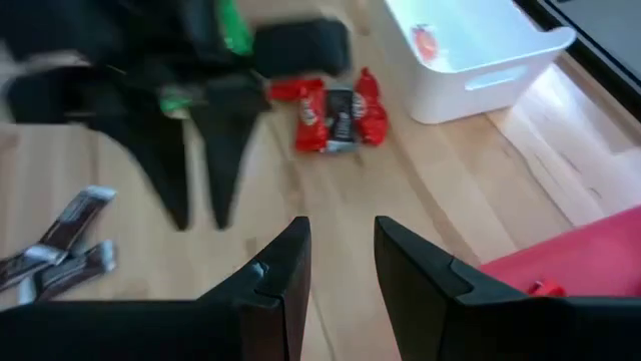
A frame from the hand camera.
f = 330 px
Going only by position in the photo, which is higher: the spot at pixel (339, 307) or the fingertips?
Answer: the fingertips
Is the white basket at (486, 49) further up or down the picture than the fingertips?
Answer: up
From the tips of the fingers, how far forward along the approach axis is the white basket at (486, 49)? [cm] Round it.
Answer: 30
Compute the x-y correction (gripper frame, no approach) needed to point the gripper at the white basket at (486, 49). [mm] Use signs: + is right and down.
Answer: [181, -62]
